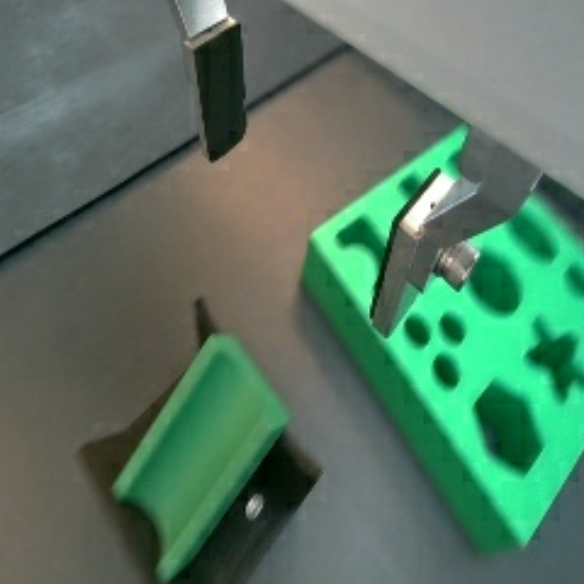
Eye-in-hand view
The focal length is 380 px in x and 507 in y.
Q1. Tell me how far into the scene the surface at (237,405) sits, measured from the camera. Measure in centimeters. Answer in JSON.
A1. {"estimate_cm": 23.7}

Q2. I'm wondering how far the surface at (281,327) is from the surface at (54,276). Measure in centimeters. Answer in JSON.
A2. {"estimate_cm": 20.7}

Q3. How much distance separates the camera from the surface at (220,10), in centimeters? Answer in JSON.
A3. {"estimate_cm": 13.6}

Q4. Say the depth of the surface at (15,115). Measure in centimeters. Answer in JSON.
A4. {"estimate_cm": 32.3}

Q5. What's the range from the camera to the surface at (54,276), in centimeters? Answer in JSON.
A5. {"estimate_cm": 33.2}

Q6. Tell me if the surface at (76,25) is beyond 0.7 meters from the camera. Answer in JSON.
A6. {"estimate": false}

